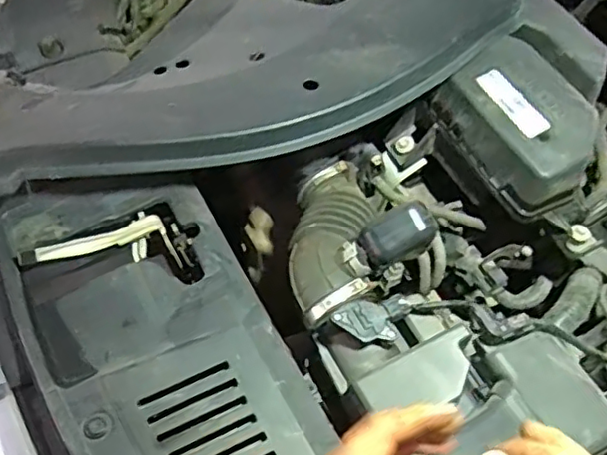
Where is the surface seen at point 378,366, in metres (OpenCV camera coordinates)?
(0.068, 0.128, 0.559)

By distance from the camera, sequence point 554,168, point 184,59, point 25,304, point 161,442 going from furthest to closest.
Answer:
point 184,59
point 554,168
point 25,304
point 161,442

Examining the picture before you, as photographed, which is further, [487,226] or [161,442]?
[487,226]

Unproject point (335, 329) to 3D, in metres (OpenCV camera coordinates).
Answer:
(0.031, 0.100, 0.594)

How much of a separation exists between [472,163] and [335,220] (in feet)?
0.619

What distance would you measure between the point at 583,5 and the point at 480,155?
352mm

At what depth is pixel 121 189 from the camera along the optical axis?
2.258 feet

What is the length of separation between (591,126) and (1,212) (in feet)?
2.081

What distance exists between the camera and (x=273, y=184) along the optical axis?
2.965 ft

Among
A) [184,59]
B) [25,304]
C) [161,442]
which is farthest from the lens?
[184,59]

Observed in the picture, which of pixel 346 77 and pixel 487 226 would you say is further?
pixel 487 226

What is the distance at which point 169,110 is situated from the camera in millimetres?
646

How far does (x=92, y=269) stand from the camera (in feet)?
2.170

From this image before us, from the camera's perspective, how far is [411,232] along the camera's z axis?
590 millimetres

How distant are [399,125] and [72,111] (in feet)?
1.321

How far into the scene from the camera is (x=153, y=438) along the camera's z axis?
519 millimetres

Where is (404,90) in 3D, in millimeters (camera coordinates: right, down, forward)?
(108, -147, 692)

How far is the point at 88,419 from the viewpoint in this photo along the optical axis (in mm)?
522

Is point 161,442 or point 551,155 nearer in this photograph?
point 161,442

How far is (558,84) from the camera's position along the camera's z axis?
71.6cm

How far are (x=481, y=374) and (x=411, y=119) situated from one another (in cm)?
36.5

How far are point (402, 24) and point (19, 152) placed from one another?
1.464ft

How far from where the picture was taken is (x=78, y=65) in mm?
791
